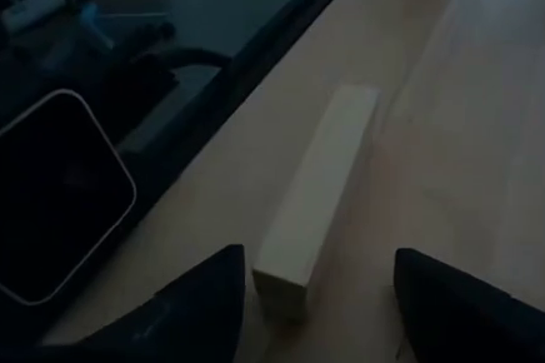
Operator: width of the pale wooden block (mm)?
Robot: 14
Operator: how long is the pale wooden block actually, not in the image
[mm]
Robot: 72
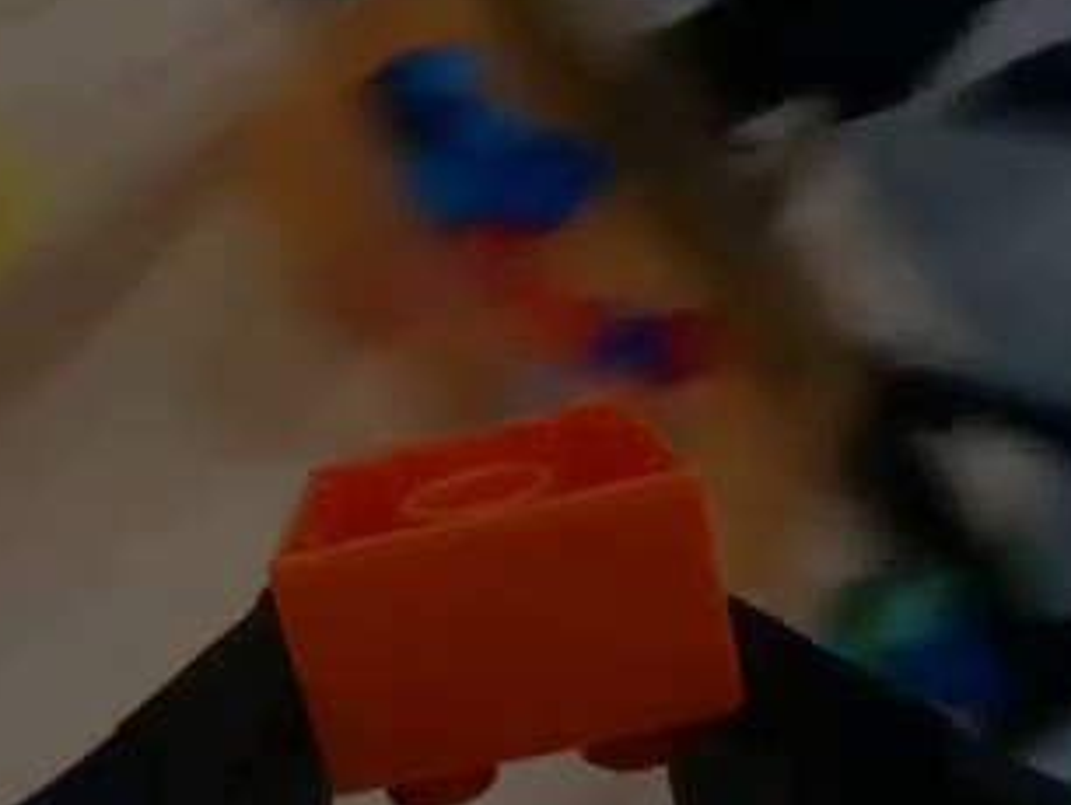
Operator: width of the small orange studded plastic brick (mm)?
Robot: 31
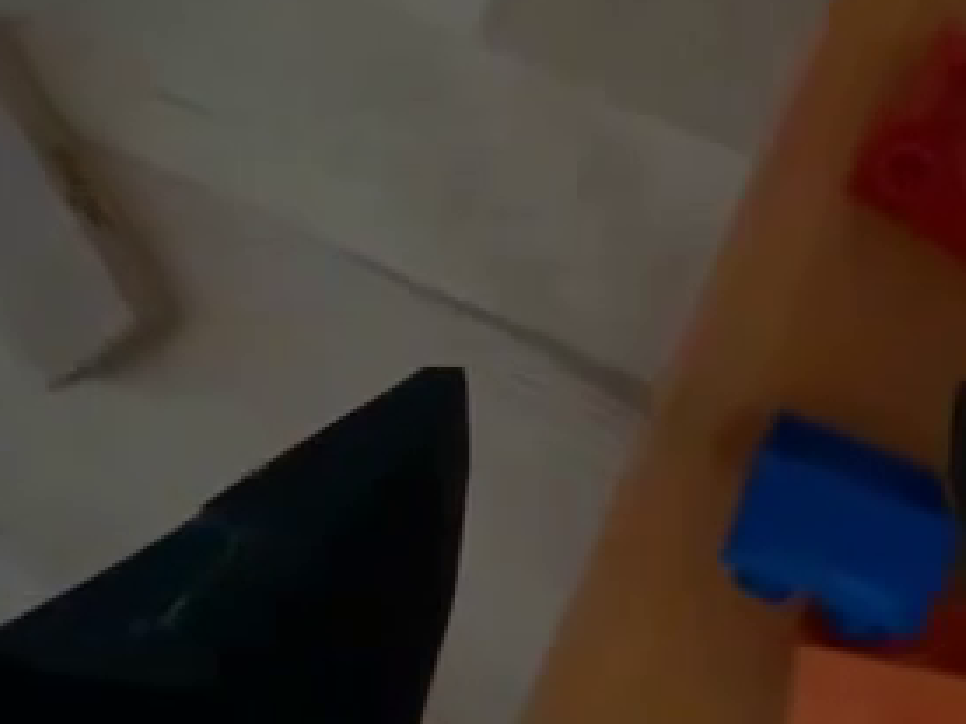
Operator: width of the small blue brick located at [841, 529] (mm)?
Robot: 33
